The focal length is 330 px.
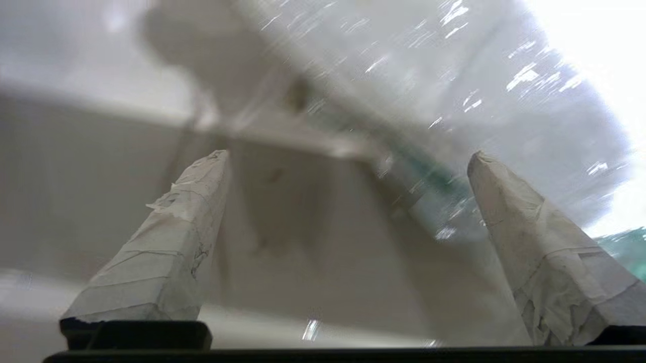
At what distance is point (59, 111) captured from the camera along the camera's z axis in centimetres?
22.5

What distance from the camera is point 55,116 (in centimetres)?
22.5

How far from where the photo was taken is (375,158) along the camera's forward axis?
24.6 centimetres

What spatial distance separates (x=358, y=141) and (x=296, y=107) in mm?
51

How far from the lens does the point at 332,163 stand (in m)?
0.247

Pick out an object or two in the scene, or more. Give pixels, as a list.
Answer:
- shiny wrap (454, 101)

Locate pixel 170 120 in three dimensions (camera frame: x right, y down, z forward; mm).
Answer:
(-112, -47, 235)

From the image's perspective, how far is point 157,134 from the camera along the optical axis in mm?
232

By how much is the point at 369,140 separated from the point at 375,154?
0.038 feet

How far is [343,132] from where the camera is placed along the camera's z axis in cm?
23.6

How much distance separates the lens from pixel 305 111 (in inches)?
8.94

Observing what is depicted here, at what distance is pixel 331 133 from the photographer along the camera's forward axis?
23.6cm

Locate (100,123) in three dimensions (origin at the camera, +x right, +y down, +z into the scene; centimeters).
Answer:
(-15.8, -4.3, 22.7)
